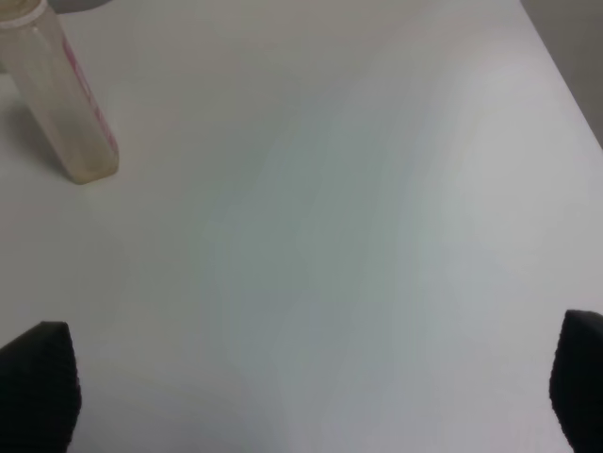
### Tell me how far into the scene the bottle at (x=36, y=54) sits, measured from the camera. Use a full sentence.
Measured from the camera, the bottle at (x=36, y=54) is 347 mm away.

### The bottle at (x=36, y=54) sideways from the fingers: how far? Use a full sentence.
The side offset from the fingertips to the bottle at (x=36, y=54) works out to 163 mm to the left.

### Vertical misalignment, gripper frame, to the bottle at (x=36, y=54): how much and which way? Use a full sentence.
In the tool frame, the up-or-down offset from the tool line to the bottle at (x=36, y=54) is 40 mm up.

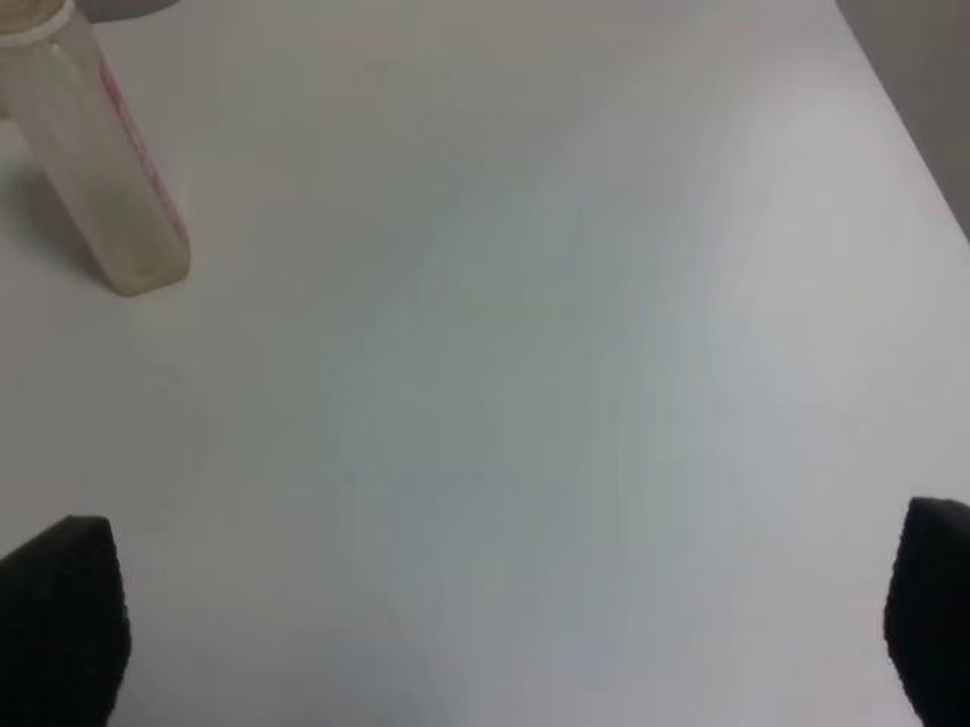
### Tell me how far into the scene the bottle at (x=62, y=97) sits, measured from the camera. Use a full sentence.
Measured from the camera, the bottle at (x=62, y=97) is 351 mm away.

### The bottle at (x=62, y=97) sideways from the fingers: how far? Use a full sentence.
The side offset from the fingertips to the bottle at (x=62, y=97) works out to 163 mm to the left.

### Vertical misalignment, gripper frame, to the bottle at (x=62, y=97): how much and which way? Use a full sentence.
In the tool frame, the up-or-down offset from the tool line to the bottle at (x=62, y=97) is 36 mm up.

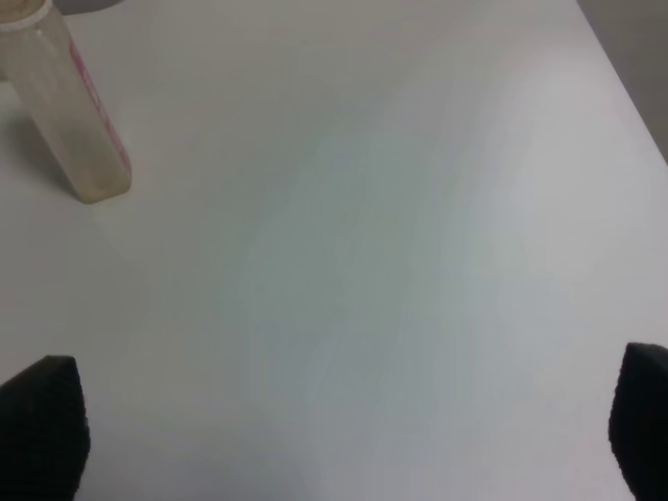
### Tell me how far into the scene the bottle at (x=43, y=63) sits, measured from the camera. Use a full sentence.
Measured from the camera, the bottle at (x=43, y=63) is 349 mm away.

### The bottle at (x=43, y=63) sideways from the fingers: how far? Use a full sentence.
The side offset from the fingertips to the bottle at (x=43, y=63) works out to 162 mm to the left.

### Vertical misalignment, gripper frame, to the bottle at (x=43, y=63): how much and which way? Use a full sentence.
In the tool frame, the up-or-down offset from the tool line to the bottle at (x=43, y=63) is 38 mm up.

